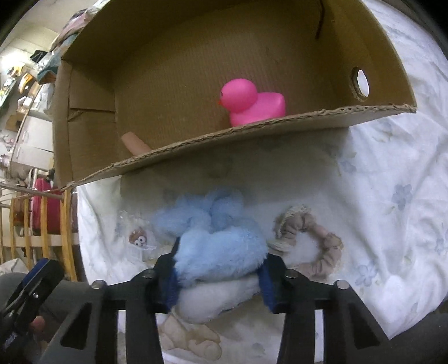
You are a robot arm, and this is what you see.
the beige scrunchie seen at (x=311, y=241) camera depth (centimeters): 11.9
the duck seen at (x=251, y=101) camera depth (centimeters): 12.0
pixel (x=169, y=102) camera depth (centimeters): 18.0
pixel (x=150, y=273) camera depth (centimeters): 7.6
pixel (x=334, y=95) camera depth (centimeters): 12.3
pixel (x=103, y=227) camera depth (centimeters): 21.1
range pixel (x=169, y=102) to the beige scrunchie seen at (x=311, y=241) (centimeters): 19.6
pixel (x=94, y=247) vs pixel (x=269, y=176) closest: pixel (x=269, y=176)
